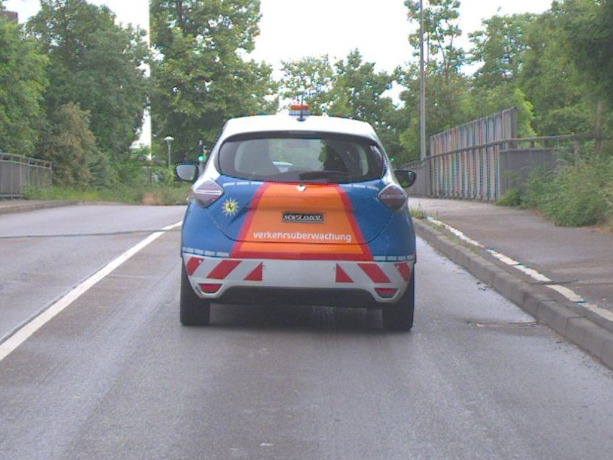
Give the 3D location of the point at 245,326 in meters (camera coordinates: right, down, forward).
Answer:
(-0.42, 0.66, 17.88)

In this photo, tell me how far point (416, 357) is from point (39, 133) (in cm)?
5480

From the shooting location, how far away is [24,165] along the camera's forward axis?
65.0 meters

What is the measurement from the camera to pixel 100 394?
14202mm

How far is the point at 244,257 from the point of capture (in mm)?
17627

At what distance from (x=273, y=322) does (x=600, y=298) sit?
2915 mm

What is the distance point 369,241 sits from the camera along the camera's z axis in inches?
698

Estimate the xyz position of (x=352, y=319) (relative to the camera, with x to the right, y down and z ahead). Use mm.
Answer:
(316, 608, 17724)

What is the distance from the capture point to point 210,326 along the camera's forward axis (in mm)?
17915

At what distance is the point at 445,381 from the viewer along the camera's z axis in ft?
49.9

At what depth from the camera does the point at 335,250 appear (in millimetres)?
17716

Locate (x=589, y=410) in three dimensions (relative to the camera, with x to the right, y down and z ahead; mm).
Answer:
(1486, 942, 13588)

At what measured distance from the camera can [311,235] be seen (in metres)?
17.6

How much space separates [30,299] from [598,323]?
5.36 metres

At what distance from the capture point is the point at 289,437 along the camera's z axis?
12462mm
